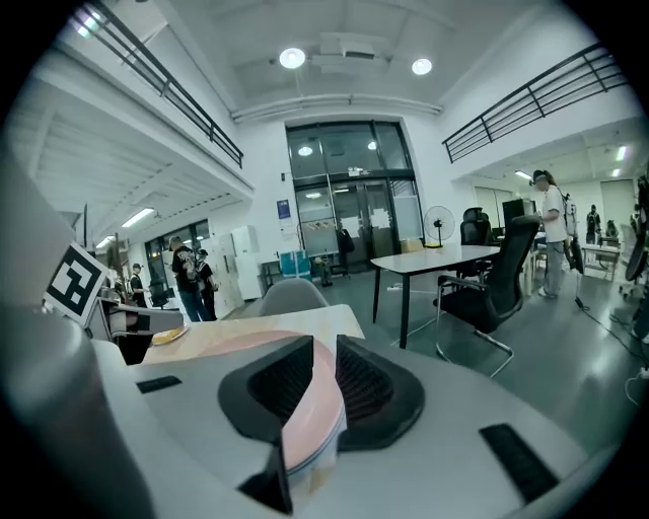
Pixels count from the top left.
Q1. depth from camera for the spot at (422, 227)
A rough figure will do.
A1. ~4.0m

Q2. The spot at (421, 267) closer than 1.1m to the lens? Reply YES or NO.
A2. YES

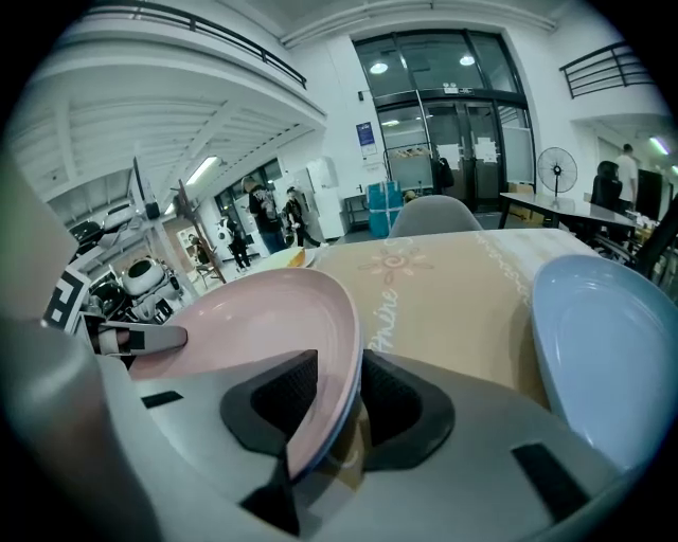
Q3. depth from camera for the spot at (379, 204)
A rough figure will do.
A3. ~2.4m

Q4. The spot at (389, 351) closer than 0.3m to the lens? Reply YES or NO.
A4. YES

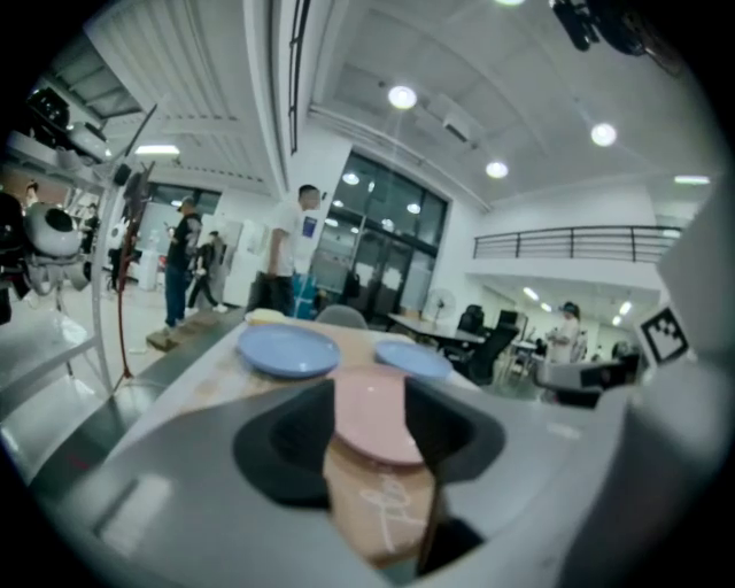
Q5. depth from camera for the spot at (493, 286)
A rough figure will do.
A5. ~5.5m

Q6. The spot at (495, 270) closer than 2m to the lens? Reply YES or NO.
A6. NO

